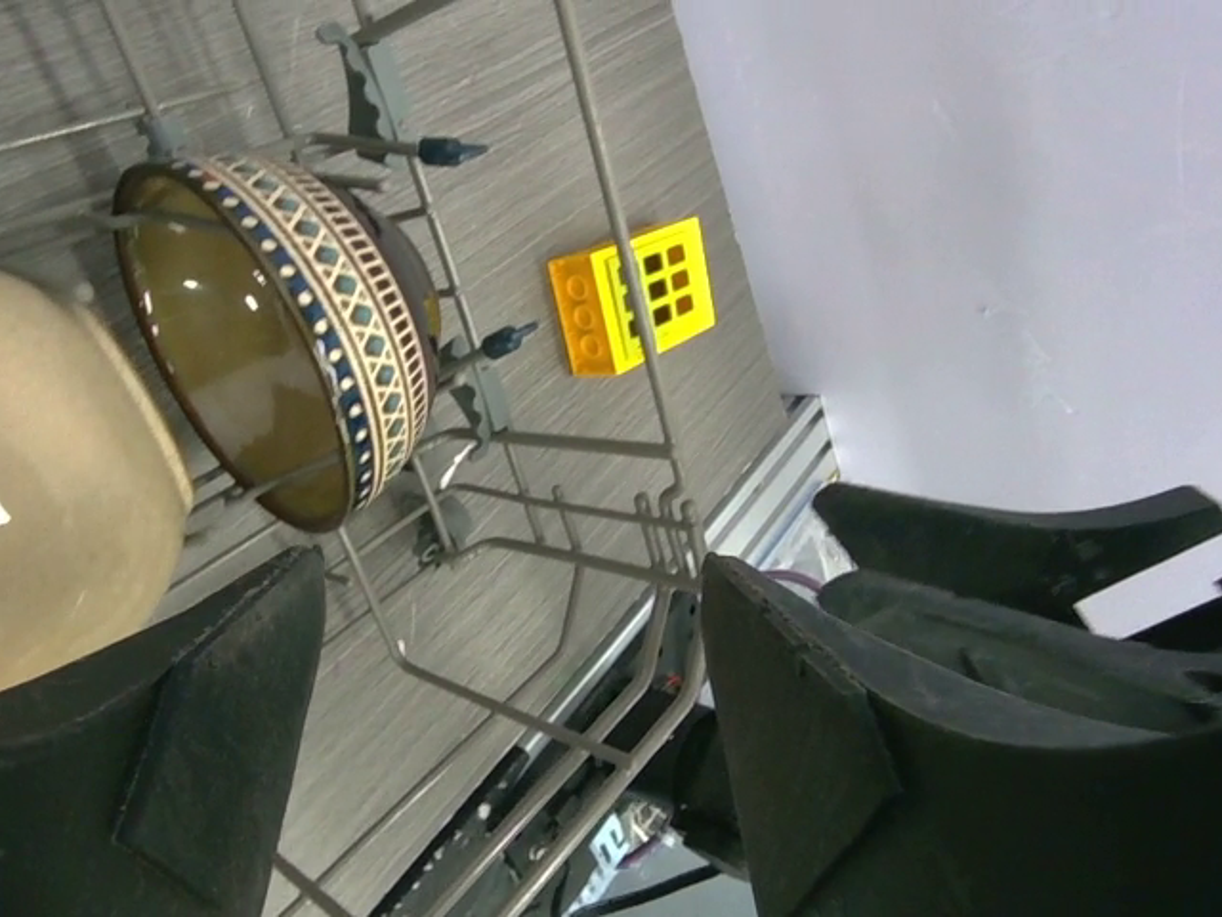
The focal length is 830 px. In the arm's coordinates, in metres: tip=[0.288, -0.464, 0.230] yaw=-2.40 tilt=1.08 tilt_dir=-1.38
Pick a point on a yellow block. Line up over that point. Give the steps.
Yellow block: at (587, 276)
Where the gripper would land: (114, 505)
Error right in the picture ≈ 0.216 m
Error up in the picture ≈ 0.109 m
Picture right, in the arm's axes = (cos(yaw), sin(yaw)) = (cos(-2.40), sin(-2.40)) = (-0.737, -0.675)
Picture up, in the arm's axes = (-sin(yaw), cos(yaw)) = (0.675, -0.737)
Move = error right × picture right + error up × picture up = 0.216 × (-0.737, -0.675) + 0.109 × (0.675, -0.737) = (-0.086, -0.226) m
Target = tip + move = (0.288, -0.464) + (-0.086, -0.226) = (0.202, -0.690) m
Distance to move = √((-0.086)² + (-0.226)²) = 0.242 m
Already lined up (within 0.02 m)? 0.242 ≥ 0.02, so no
